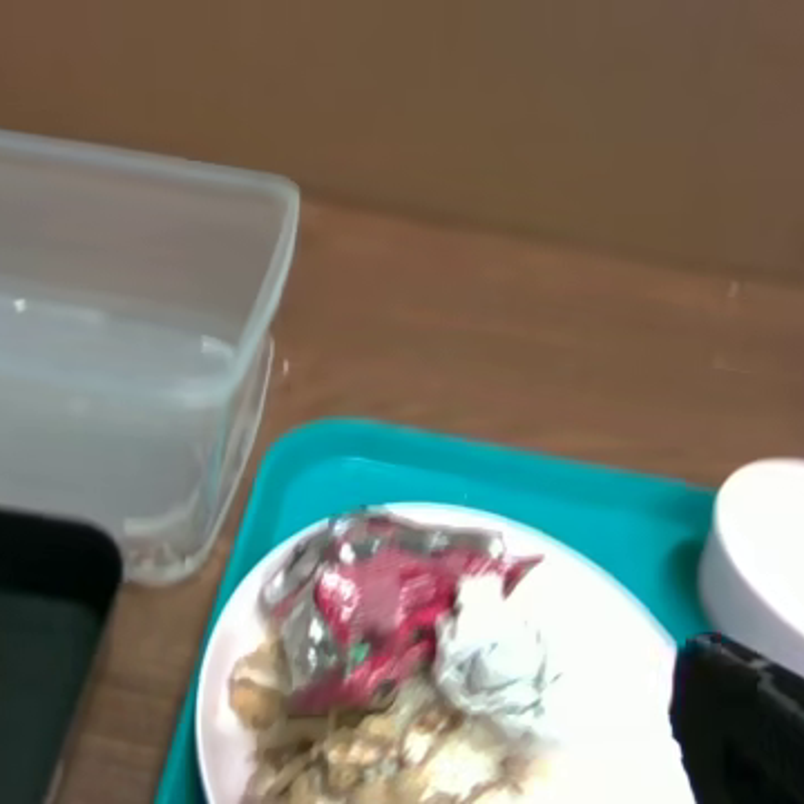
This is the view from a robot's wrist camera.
Against the foil wrapper at (360, 592), is the white plate at (619, 762) positioned right or left in this shot? right
Moving the foil wrapper at (360, 592) toward the white plate at (619, 762): up or down, as seen in the picture? down
